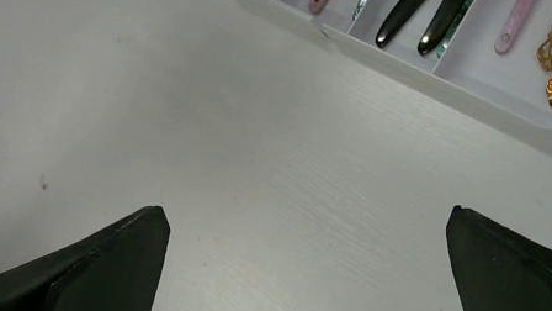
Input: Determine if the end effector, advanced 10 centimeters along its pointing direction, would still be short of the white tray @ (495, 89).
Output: yes
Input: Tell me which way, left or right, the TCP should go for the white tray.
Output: right
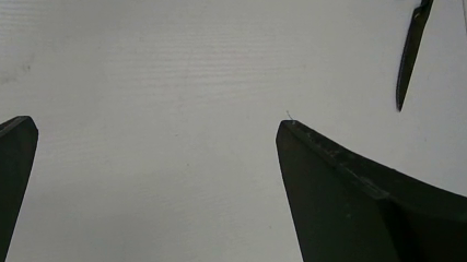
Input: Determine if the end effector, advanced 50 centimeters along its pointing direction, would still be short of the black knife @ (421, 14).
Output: no
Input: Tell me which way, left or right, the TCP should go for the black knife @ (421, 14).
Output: right
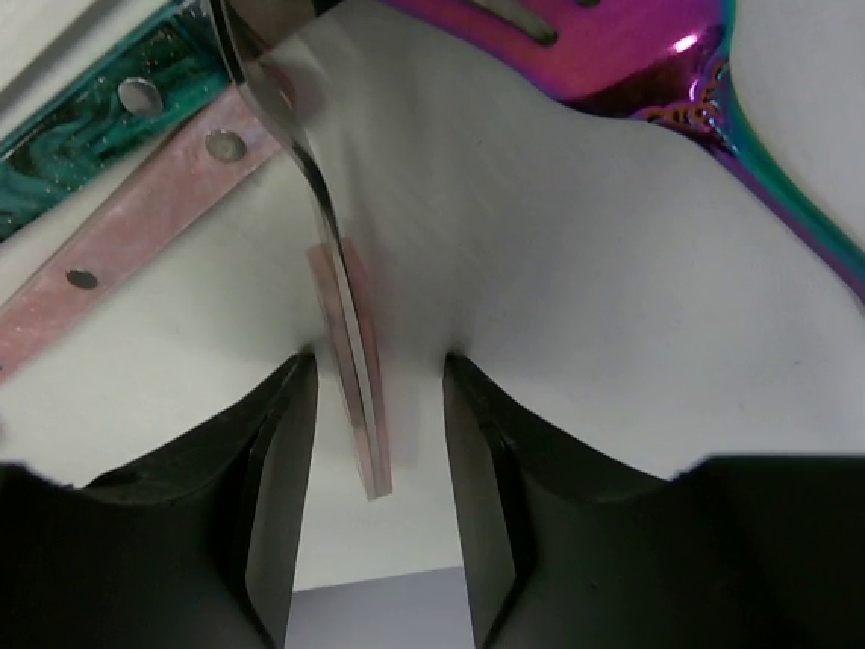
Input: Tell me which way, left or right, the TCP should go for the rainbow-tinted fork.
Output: right
